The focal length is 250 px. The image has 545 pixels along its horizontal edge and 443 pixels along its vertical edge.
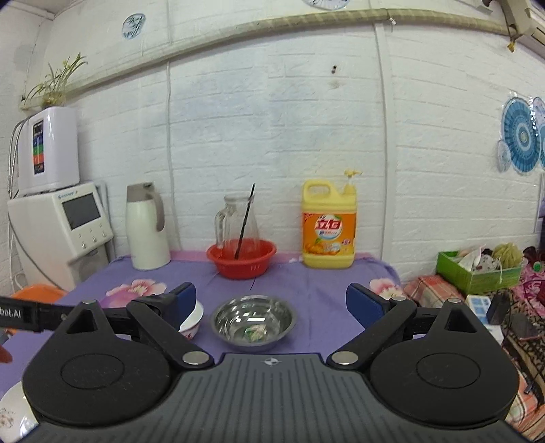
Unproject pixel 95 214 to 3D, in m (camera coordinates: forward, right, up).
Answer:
(0.742, -0.624, 0.025)

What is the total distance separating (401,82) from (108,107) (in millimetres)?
1002

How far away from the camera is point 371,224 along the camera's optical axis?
74.9cm

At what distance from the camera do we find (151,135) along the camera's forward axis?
0.735 metres

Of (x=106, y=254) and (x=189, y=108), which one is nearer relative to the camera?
(x=189, y=108)

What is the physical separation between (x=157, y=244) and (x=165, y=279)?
4.91 inches

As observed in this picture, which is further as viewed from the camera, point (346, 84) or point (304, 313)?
point (346, 84)

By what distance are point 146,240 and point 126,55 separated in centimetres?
67.5

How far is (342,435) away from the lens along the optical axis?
0.032 meters

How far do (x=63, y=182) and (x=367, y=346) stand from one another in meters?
0.934

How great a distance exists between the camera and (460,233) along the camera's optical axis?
28.51 inches

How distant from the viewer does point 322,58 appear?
635 mm

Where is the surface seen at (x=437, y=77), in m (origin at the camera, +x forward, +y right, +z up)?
(0.601, 0.539, 0.474)

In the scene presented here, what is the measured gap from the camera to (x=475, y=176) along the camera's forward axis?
0.668m

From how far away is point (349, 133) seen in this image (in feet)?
2.261

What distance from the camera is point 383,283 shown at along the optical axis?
0.563 m

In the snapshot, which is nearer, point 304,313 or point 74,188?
point 304,313

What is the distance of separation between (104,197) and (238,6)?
0.816 meters

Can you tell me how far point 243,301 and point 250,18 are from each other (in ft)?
2.638

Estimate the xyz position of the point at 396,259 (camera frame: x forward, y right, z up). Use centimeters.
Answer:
(76.6, 40.9, -12.3)

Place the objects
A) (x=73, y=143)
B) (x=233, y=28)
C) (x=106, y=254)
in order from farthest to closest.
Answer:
1. (x=106, y=254)
2. (x=73, y=143)
3. (x=233, y=28)

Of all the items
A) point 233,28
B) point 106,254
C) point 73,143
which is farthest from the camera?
point 106,254

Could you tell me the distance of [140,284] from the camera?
0.596 m
